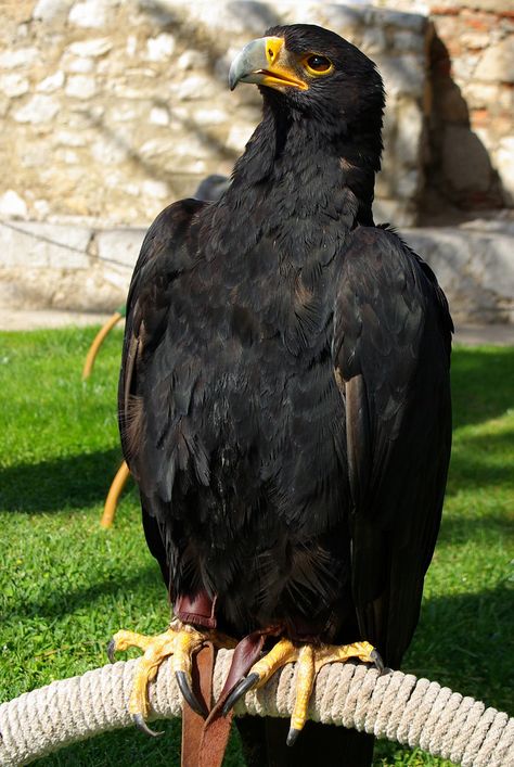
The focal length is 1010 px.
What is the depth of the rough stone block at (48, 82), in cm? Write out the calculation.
Opposite edges: (36, 91), (64, 74)
Physical span ≈ 31.6 cm
Apparent span = √((64 - 36)² + (91 - 74)²) = 33 px
Distance from the camera = focal length · physical span / apparent span = 1010 · 31.6 / 33 = 967.2 cm
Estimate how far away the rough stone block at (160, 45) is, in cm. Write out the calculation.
Opposite edges: (146, 47), (174, 47)
Physical span ≈ 27.2 cm
Apparent span = 174 - 146 = 28 px
Distance from the camera = focal length · physical span / apparent span = 1010 · 27.2 / 28 = 981.1 cm
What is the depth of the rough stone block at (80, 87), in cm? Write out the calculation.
Opposite edges: (64, 88), (97, 88)
Physical span ≈ 31.1 cm
Apparent span = 97 - 64 = 33 px
Distance from the camera = focal length · physical span / apparent span = 1010 · 31.1 / 33 = 951.8 cm
